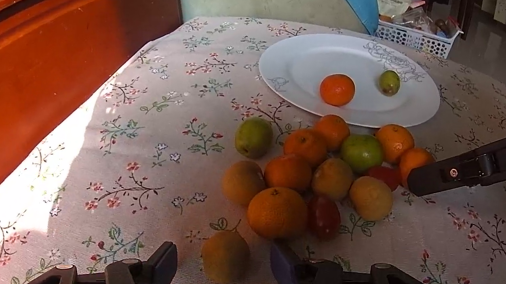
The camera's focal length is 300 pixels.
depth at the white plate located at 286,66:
314 millimetres
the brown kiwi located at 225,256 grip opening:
26 millimetres
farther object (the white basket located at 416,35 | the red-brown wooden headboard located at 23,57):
the white basket
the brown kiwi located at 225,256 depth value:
147 millimetres
